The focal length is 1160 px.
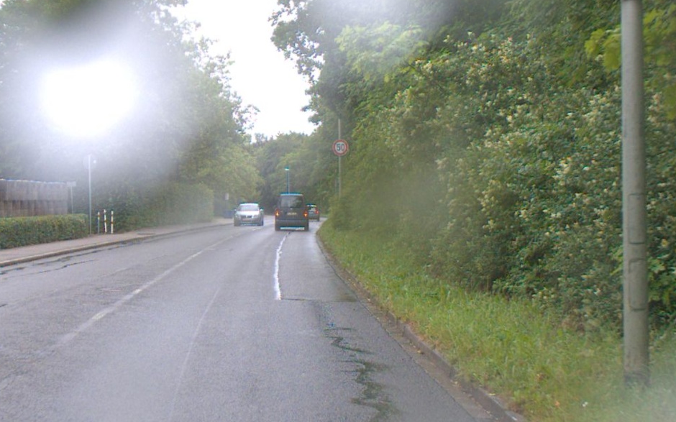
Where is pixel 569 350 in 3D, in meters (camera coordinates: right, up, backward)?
(1.81, -1.04, -9.25)

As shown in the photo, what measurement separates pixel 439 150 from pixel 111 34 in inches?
1614

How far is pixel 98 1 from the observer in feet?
175

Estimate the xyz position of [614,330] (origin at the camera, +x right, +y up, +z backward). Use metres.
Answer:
(2.23, -0.92, -9.59)

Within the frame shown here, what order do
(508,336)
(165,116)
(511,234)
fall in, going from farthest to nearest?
(165,116)
(511,234)
(508,336)

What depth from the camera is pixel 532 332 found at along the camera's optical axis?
1025 cm

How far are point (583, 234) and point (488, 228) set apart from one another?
2.87 metres

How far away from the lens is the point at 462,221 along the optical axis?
48.1 ft

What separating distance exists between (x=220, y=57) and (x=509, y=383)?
70.1 m

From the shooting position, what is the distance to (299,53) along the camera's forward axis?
108ft

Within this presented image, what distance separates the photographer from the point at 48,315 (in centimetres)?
1424

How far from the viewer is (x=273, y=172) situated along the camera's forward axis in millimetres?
44864

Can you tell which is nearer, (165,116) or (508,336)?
(508,336)

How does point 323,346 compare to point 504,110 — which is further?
point 504,110

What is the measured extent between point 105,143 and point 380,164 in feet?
103

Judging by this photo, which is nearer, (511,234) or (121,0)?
(511,234)

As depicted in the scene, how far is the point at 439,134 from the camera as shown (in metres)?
17.9

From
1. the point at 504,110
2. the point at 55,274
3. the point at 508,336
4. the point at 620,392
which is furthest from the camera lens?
the point at 55,274

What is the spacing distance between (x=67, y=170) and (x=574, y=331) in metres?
49.0

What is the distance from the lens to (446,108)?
54.8 ft

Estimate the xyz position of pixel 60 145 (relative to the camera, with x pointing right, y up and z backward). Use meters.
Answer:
(-13.20, 2.94, -54.42)

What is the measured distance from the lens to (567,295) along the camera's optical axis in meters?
11.2

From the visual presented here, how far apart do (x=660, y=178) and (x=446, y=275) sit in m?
6.75
